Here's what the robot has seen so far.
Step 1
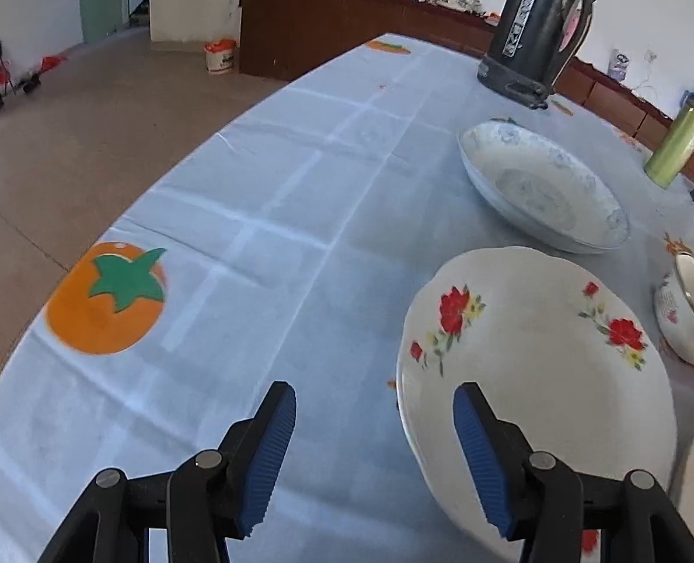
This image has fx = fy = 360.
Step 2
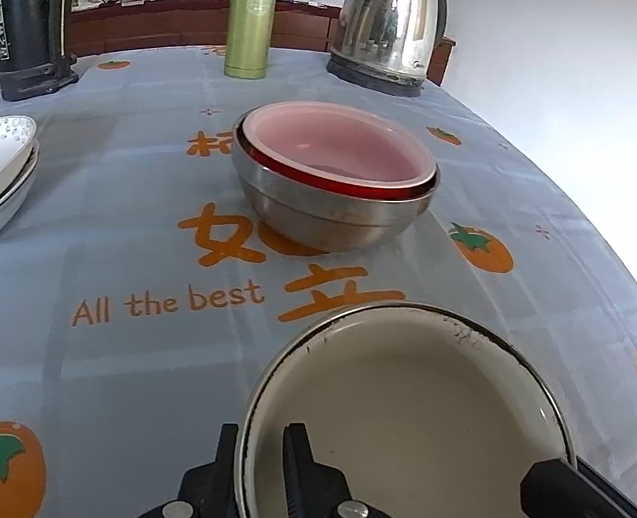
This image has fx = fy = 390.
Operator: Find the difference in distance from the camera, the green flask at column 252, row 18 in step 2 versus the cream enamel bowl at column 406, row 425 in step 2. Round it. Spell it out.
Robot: Thirty-two centimetres
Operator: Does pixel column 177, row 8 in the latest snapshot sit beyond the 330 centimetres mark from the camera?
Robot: Nope
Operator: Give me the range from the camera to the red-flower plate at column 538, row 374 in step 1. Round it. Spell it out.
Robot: Eighteen centimetres
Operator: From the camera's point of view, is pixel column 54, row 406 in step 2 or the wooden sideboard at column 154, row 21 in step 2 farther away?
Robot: The wooden sideboard at column 154, row 21 in step 2
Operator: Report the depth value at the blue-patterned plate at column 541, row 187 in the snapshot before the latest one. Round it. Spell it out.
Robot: Thirty centimetres
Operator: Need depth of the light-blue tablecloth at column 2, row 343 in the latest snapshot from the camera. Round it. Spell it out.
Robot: Fifteen centimetres
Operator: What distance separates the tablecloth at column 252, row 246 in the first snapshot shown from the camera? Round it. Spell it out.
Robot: Twenty-one centimetres
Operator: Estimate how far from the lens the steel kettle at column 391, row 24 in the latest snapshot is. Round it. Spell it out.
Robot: Fifty-one centimetres
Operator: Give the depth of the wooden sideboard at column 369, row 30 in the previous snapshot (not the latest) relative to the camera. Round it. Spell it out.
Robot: One hundred eighty-nine centimetres
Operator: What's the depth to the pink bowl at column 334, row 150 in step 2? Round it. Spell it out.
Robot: Twenty-seven centimetres
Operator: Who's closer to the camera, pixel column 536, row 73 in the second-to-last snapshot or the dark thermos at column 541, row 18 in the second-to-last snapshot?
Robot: The dark thermos at column 541, row 18 in the second-to-last snapshot
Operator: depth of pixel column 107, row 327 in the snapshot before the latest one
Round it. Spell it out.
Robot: Sixteen centimetres
